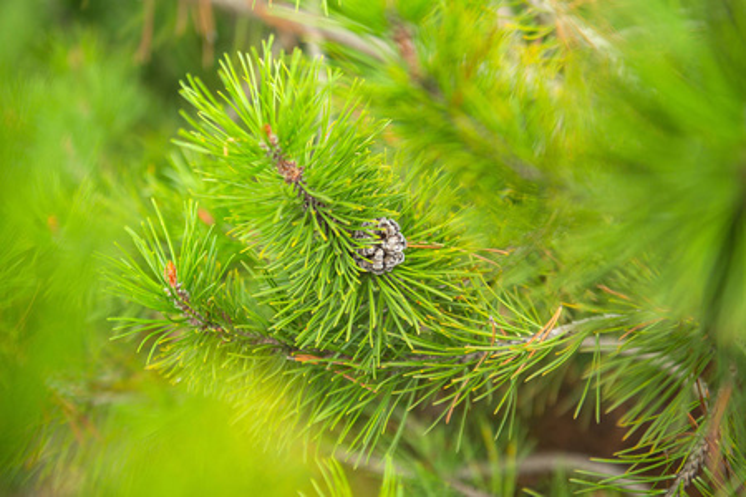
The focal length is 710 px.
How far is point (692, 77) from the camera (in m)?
0.333
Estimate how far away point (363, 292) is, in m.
0.474
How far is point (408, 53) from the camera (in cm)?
47.8
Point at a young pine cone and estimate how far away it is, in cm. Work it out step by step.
Pixel: (380, 246)
Endpoints: (372, 272), (390, 219)
Size in the image = √((390 - 372)² + (272 - 219)²) = 56 px
Real size ≈ 3.5 cm
Depth = focal length · real size / size in the image = 710 · 3.5 / 56 = 44.4 cm
